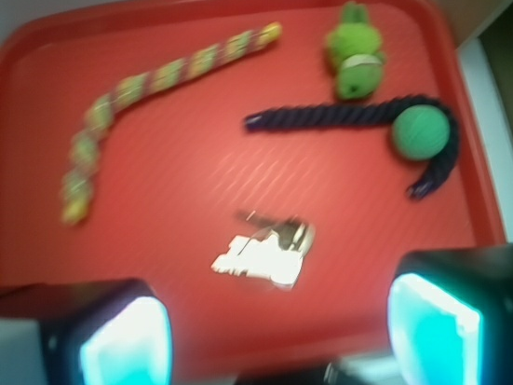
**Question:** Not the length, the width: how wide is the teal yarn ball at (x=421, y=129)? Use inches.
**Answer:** I'd put it at 1.6 in.

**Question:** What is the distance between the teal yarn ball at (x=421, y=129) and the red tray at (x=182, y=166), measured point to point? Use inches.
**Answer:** roughly 7.2 in

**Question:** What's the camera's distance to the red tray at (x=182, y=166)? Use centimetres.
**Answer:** 24.1 cm.

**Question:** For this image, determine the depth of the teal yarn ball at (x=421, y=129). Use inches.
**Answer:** Around 8.8 in.

